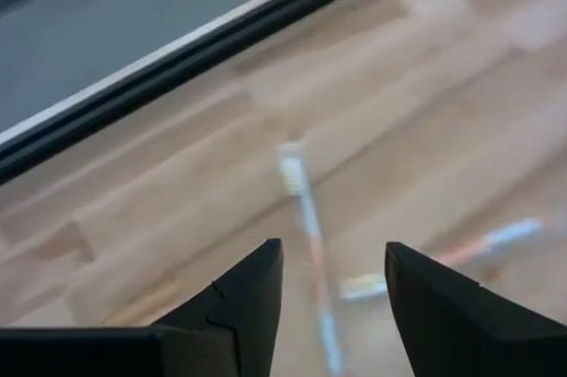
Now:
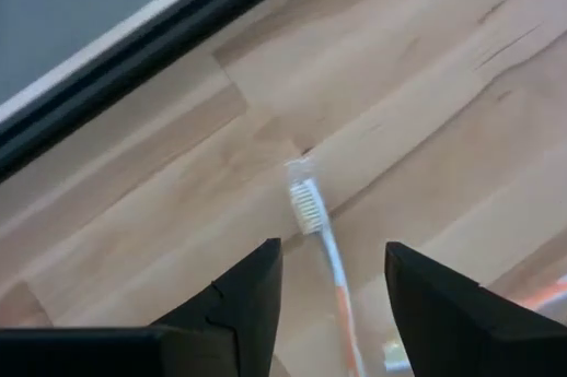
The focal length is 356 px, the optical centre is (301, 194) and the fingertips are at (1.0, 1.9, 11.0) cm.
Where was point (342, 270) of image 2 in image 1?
[318, 226]
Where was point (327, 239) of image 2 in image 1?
[308, 202]
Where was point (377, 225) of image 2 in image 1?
[345, 194]
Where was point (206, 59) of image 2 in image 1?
[227, 72]
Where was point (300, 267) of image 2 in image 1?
[284, 221]
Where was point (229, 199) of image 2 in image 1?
[236, 170]
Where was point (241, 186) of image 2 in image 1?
[246, 161]
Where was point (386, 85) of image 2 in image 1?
[356, 98]
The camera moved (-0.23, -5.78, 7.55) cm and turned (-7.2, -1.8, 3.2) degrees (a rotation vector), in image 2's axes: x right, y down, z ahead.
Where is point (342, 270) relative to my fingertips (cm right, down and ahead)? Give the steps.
Same point in image 1: (318, 226)
Lens distortion: small
Without the rotation = (318, 226) rotated by (7.2, 1.8, -3.2) degrees = (330, 180)
Shift in y = 180 − 270 = -90 px
Pixels from centre = 180 − 194 = -14 px
Depth = (focal length × move down − pixels from centre × move ahead) / shift = (356 × (-5.78) − (-14) × 7.55) / (-90) = (-2057.68 − (-105.7)) / (-90) = -1951.98 / (-90) = 21.7 cm
Right of the camera = (x − centre x) × depth / focal length = (342 − 301) × 21.7 / 356 = 2.5 cm
Down from the camera = (y − centre y) × depth / focal length = (270 − 194) × 21.7 / 356 = 4.6 cm
From the fingertips = (right, down, depth) − fingertips = (2.5, 4.6, 21.7) − (1.0, 1.9, 11.0) = (1.5, 2.7, 10.7) cm
Between the fingers? no
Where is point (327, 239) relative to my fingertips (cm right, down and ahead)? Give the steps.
Same point in image 1: (308, 202)
Lens distortion: small
Without the rotation = (308, 202) rotated by (7.2, 1.8, -3.2) degrees = (318, 156)
Shift in y = 156 − 239 = -83 px
Pixels from centre = 156 − 194 = -38 px
Depth = (focal length × move down − pixels from centre × move ahead) / shift = (356 × (-5.78) − (-38) × 7.55) / (-83) = (-2057.68 − (-286.9)) / (-83) = -1770.78 / (-83) = 21.3 cm
Right of the camera = (x − centre x) × depth / focal length = (327 − 301) × 21.3 / 356 = 1.6 cm
Down from the camera = (y − centre y) × depth / focal length = (239 − 194) × 21.3 / 356 = 2.7 cm
From the fingertips = (right, down, depth) − fingertips = (1.6, 2.7, 21.3) − (1.0, 1.9, 11.0) = (0.6, 0.8, 10.3) cm
Between the fingers? no
